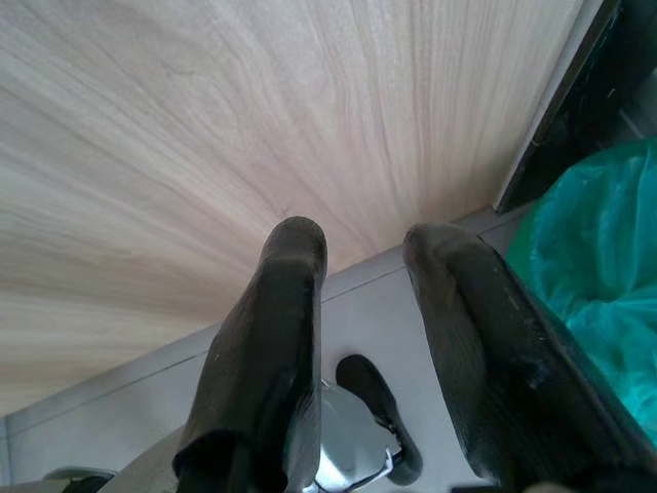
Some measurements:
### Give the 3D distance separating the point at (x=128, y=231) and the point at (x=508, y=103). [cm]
Around 31.8 centimetres, point to point.

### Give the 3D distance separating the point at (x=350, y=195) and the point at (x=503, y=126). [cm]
Around 15.1 centimetres, point to point.

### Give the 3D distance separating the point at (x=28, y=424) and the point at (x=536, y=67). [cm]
Around 98.1 centimetres, point to point.

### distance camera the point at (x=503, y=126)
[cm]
That's 37.6 centimetres.

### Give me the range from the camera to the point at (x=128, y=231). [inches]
That's 12.4 inches.

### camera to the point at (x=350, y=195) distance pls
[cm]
38.8 centimetres or so.

